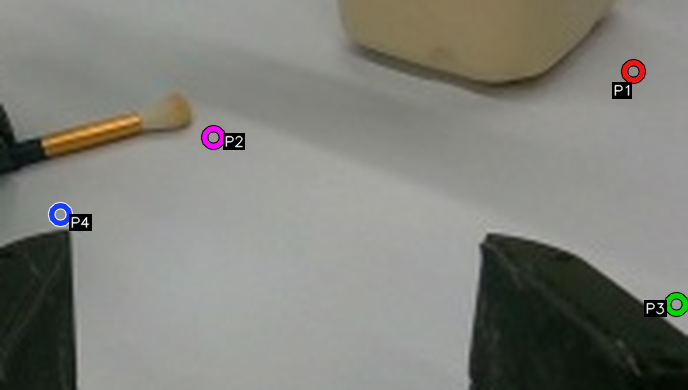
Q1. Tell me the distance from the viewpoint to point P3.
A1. about 191 millimetres

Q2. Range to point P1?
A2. about 268 millimetres

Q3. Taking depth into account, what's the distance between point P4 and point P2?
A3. about 58 millimetres

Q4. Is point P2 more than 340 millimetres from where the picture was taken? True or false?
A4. false

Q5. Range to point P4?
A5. about 229 millimetres

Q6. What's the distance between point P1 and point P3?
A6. about 102 millimetres

